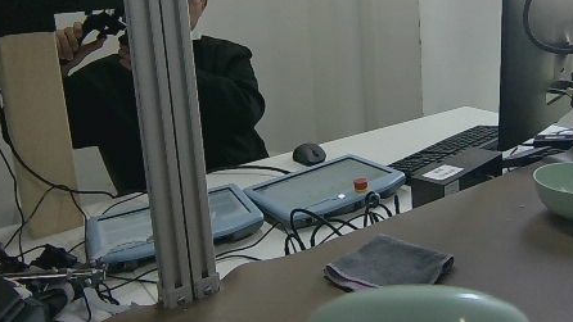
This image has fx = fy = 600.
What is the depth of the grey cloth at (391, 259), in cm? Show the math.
Real size ≈ 15.9 cm
Opposite edges: (326, 266), (450, 254)
Size in the image = √((450 - 326)² + (266 - 254)²) = 125 px
Depth = focal length × real size / size in the image = 600 × 15.9 / 125 = 76.3 cm
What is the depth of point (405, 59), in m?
2.664
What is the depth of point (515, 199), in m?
0.970
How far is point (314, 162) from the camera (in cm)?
148.5
